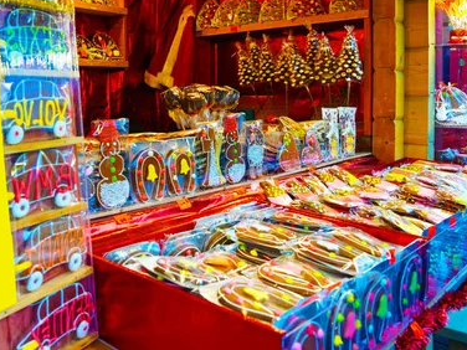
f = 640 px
Depth reading at the packaged sweet at pixel (252, 298), in metres? -> 1.19
The surface at (51, 111) is how far from the camera, in metres? -> 1.27
the depth at the surface at (24, 98), in metres? -> 1.22
Could you work out the distance between the surface at (137, 189) and the packaged sweet at pixel (252, 298), in metres? -> 0.50
How much distance separates the camera from the surface at (137, 189), in metres? -> 1.61
How far does the surface at (19, 183) lie from the point of view of this shot, in metres? -> 1.20
I need the actual distance from the surface at (19, 183) to the surface at (51, 111), not the on-screen one. Report lengths in metres. -> 0.16
